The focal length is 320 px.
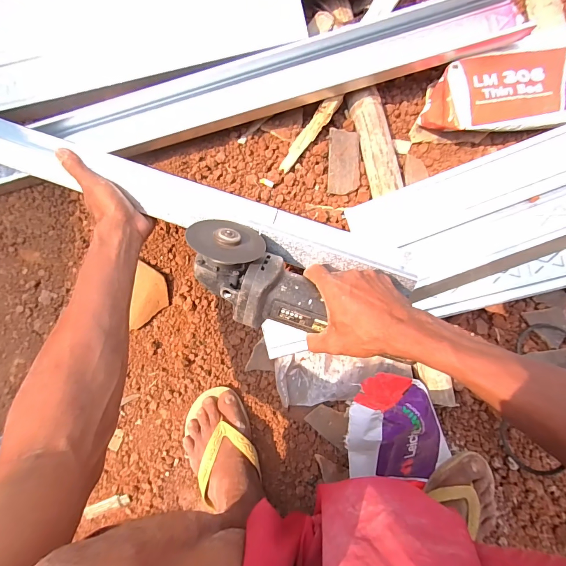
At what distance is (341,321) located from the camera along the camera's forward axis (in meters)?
0.316

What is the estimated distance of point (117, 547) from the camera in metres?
0.162

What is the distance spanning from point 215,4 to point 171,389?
0.594 m

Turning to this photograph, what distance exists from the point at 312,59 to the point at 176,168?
274 mm

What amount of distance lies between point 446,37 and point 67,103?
1.963 feet

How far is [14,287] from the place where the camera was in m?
0.522

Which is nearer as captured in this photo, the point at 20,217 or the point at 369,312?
the point at 369,312

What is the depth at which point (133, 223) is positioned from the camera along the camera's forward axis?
0.388 m

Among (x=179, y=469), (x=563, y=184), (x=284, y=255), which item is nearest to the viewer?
(x=284, y=255)

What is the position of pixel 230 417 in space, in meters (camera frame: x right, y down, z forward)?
(-0.077, 0.197, 0.477)

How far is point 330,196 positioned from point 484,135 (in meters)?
0.261

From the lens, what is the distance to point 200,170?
53.7 centimetres

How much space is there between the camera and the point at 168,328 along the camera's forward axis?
1.712 ft

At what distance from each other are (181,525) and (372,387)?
276mm

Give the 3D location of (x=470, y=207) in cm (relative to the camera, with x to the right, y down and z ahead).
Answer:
(25.7, -10.4, 44.4)

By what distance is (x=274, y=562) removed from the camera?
230mm

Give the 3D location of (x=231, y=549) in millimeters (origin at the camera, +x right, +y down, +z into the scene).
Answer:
(-37, 189, 230)

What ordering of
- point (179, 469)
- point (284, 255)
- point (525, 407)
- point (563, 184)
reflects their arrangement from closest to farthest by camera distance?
1. point (525, 407)
2. point (284, 255)
3. point (563, 184)
4. point (179, 469)

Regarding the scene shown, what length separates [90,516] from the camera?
0.487 metres

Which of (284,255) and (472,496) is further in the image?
(472,496)

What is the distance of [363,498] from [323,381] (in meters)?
0.218

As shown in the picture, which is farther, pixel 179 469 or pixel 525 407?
pixel 179 469

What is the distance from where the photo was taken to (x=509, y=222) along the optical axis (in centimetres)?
42.9
